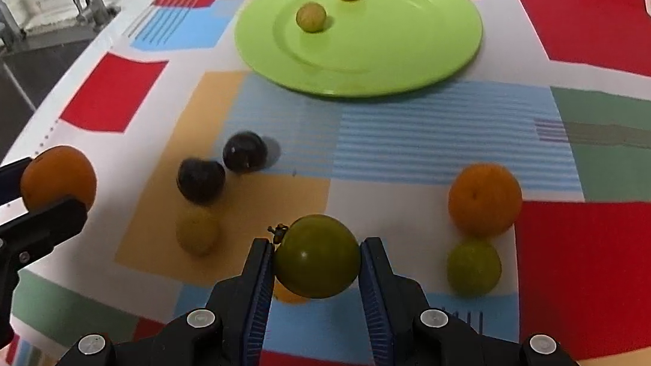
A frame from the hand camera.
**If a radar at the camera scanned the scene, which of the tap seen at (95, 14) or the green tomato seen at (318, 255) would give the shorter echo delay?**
the green tomato

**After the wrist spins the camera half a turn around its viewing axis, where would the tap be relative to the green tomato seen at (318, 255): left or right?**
right

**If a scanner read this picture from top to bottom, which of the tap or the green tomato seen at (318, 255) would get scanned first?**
the tap

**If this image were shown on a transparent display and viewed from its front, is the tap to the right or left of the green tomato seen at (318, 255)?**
left

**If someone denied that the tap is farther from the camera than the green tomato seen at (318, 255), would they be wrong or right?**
wrong

